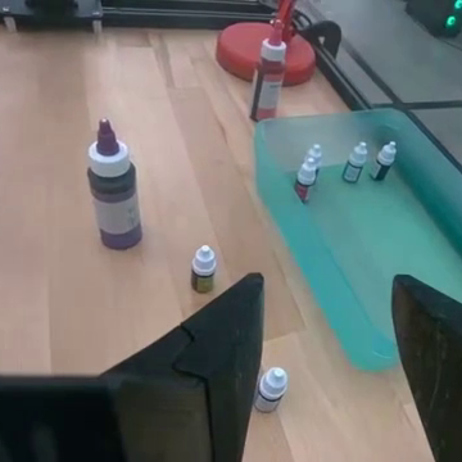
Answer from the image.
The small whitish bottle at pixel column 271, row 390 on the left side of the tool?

yes

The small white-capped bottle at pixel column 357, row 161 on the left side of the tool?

no

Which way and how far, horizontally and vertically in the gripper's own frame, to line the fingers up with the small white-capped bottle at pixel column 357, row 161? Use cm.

You'd move 6.4 cm right and 3.5 cm down.

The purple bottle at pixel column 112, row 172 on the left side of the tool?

yes

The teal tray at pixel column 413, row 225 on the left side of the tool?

no

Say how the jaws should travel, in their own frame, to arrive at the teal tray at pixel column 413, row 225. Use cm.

You'd move 12.5 cm right, 9.9 cm down and 33.1 cm forward.

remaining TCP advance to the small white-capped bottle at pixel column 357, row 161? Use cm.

The small white-capped bottle at pixel column 357, row 161: 35.8 cm.

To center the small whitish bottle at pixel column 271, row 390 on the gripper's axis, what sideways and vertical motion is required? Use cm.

Go 2.2 cm left and 14.0 cm down.

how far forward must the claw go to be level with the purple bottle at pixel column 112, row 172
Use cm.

20.1 cm or so.

